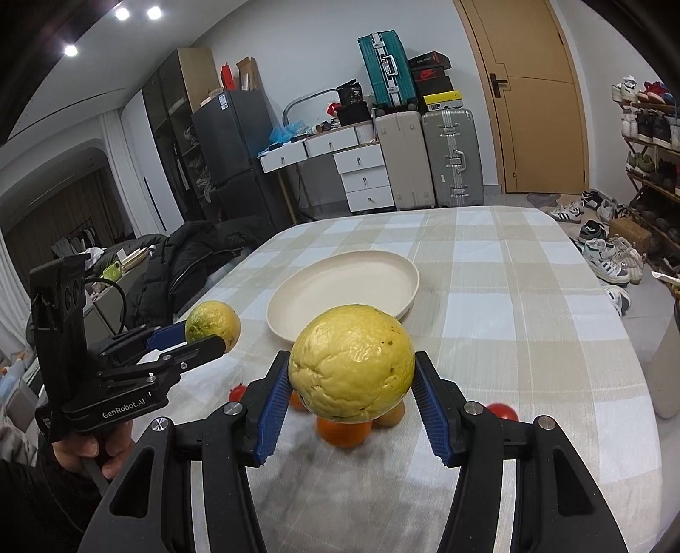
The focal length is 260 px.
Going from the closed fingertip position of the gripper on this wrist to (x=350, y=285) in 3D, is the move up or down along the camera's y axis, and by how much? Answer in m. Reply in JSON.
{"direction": "up", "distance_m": 0.049}

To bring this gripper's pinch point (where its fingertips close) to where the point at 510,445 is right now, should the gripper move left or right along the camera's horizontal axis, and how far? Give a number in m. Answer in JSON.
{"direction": "right", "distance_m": 0.047}

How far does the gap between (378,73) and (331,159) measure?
839 mm

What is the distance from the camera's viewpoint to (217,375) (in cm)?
28.8

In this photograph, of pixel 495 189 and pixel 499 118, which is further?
pixel 495 189

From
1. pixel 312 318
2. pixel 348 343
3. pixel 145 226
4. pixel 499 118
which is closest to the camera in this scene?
pixel 348 343

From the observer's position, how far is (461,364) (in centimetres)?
21.8

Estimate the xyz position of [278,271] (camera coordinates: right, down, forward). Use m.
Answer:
(-0.143, -0.044, 0.491)

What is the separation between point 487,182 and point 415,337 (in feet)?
7.109

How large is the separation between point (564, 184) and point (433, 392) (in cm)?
256.6

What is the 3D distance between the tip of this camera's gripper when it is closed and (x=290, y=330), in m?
0.197

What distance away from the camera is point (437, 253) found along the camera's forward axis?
0.392 meters

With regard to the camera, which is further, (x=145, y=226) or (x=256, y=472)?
(x=145, y=226)

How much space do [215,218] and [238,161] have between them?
790 millimetres

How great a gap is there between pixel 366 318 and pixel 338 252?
0.394 metres

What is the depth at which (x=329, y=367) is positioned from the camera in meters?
0.092

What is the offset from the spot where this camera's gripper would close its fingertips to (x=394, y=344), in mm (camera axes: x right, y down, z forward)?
(15, -17, -29)

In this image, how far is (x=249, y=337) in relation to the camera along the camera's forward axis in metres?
0.337

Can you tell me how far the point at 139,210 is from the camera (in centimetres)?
233.3

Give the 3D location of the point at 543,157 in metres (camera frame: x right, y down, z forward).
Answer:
(1.606, -1.149, 1.524)

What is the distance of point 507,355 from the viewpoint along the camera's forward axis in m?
0.208

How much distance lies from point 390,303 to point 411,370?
21.3 centimetres

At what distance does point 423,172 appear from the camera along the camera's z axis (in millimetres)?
1582

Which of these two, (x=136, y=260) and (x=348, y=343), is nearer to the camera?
(x=348, y=343)

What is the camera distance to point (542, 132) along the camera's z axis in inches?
55.11

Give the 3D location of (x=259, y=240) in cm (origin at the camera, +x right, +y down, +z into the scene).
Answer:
(-38.4, -22.1, 101.7)

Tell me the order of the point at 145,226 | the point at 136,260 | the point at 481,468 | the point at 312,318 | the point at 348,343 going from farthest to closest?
the point at 145,226, the point at 136,260, the point at 312,318, the point at 348,343, the point at 481,468
